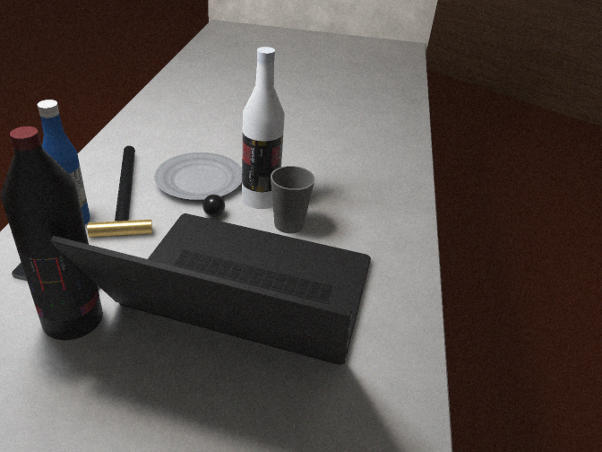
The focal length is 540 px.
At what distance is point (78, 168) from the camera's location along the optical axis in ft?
2.98

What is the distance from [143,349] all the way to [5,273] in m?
0.29

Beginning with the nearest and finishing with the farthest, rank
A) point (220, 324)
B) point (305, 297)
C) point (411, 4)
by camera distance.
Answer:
point (220, 324) < point (305, 297) < point (411, 4)

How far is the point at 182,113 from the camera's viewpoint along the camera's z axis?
1352 millimetres

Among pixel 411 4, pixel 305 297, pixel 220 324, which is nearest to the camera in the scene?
pixel 220 324

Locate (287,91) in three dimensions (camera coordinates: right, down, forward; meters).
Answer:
(-0.039, -0.375, 1.502)

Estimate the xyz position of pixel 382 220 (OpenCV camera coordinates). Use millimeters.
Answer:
(157, -11, 1052)

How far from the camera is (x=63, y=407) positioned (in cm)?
67.3

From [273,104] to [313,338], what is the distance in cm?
44.2

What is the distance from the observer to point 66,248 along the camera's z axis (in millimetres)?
626

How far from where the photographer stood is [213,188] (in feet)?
3.56

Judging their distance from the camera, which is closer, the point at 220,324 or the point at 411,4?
the point at 220,324

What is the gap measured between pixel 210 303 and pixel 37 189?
24.6 centimetres

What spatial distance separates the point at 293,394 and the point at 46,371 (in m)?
0.34

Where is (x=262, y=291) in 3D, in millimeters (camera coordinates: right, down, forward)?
(-42, 70, 578)

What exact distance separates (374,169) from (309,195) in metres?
0.29

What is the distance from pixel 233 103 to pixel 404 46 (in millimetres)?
760

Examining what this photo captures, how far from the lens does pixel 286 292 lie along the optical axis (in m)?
0.85

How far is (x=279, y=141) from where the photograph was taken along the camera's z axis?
0.98 m

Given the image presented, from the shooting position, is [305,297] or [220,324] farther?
[305,297]

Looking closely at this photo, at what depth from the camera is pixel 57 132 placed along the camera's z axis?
858mm

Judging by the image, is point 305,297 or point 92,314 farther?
point 305,297

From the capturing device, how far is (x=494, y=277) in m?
2.12
